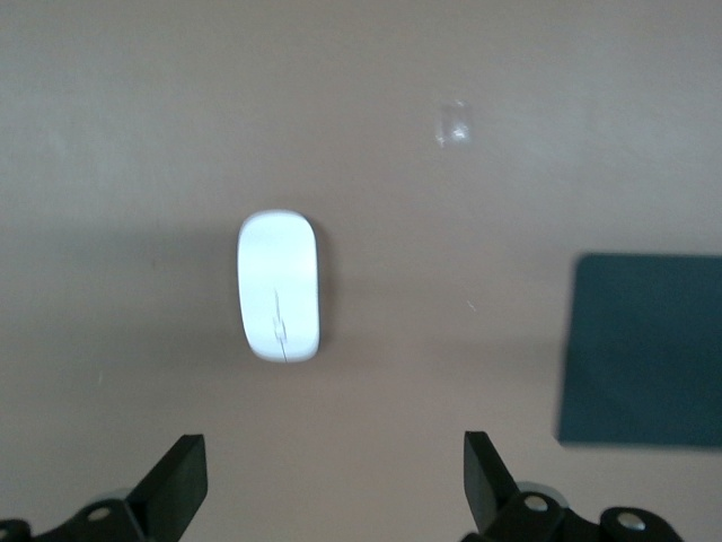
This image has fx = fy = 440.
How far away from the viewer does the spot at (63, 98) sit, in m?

Approximately 0.318 meters.

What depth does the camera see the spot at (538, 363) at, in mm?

Approximately 347 millimeters.

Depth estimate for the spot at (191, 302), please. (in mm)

Approximately 346 millimeters.

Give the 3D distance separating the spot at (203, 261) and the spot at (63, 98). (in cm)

Approximately 15.4 centimeters.

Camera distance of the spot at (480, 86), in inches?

Approximately 12.2 inches.

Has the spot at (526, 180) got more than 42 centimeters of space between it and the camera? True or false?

False.

